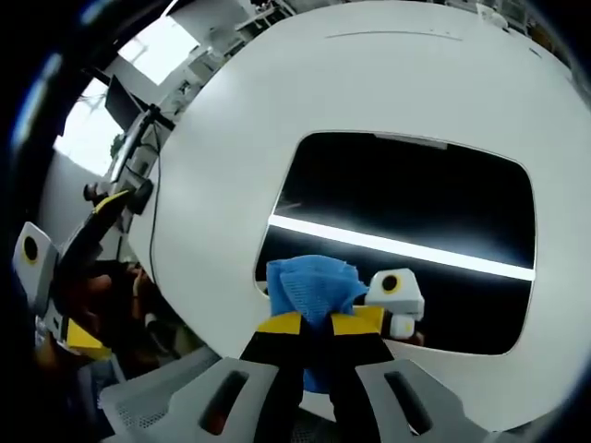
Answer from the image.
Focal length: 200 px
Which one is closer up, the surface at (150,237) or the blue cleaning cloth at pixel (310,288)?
The blue cleaning cloth at pixel (310,288) is the nearer one.
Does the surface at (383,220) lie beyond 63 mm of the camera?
yes
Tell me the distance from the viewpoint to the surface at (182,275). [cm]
It's roughly 21.5 cm from the lens.
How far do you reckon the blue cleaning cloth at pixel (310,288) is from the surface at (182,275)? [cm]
roughly 20.5 cm
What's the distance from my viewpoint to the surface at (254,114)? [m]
0.251 m from the camera.
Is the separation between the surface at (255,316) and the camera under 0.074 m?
no
